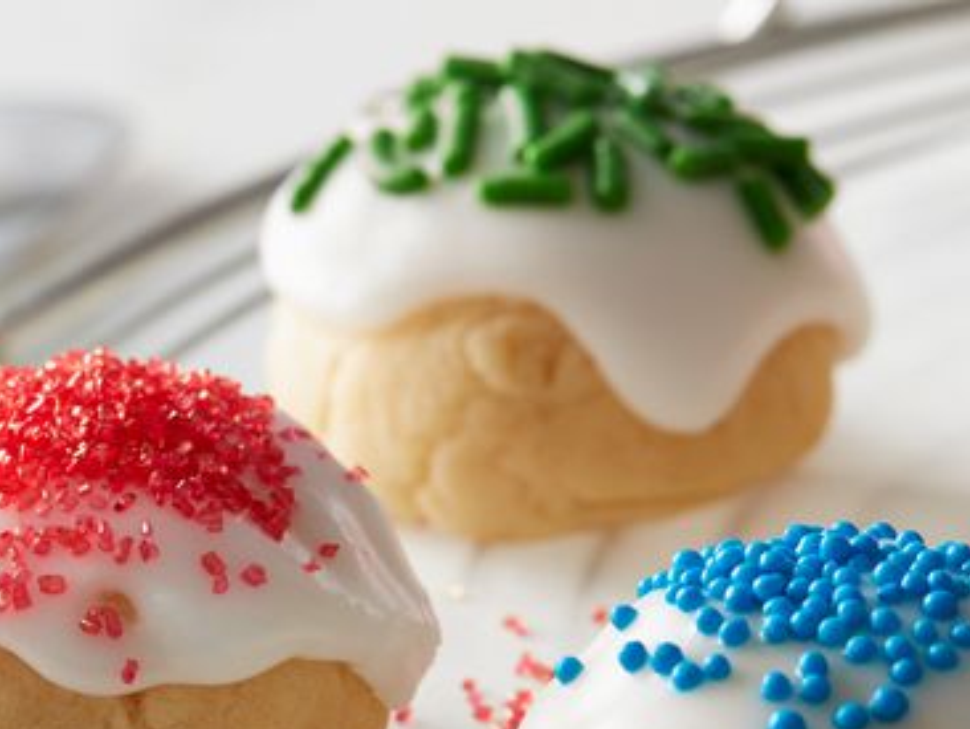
1. Could you tell me the width of the cookie with green sprinkles at x=560, y=292? Report lengths in millimetres. A rough figure will do.
41
2. Which object, the frosted cookie at x=96, y=618 or the cookie with green sprinkles at x=560, y=292, has more distance to the camera?
cookie with green sprinkles
